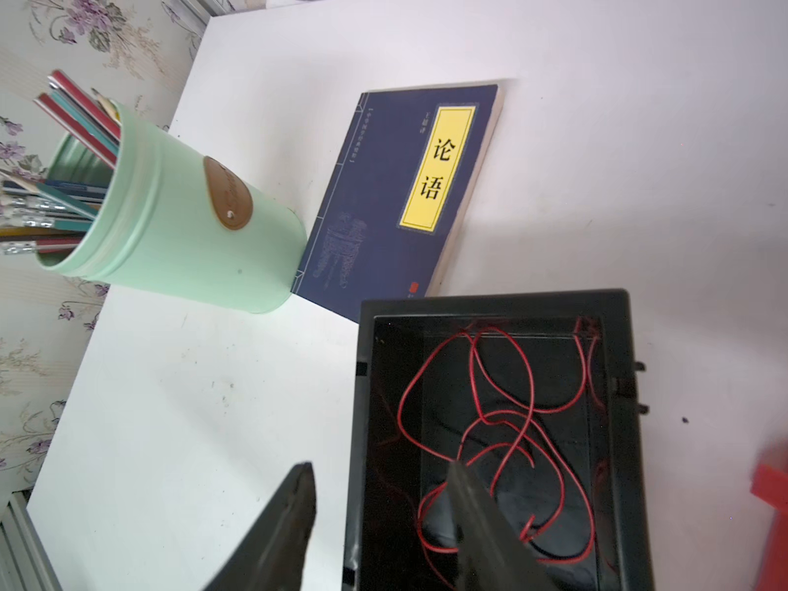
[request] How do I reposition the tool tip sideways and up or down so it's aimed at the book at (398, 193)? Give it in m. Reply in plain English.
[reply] Move the gripper 0.017 m to the right and 0.036 m up.
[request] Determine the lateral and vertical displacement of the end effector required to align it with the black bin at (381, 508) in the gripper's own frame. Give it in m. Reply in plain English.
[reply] The sideways and vertical offset from the gripper's axis to the black bin at (381, 508) is 0.003 m to the right and 0.084 m down.
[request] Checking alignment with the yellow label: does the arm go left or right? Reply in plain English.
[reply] Right for the yellow label.
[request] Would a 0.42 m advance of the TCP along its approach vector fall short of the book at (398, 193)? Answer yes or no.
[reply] no
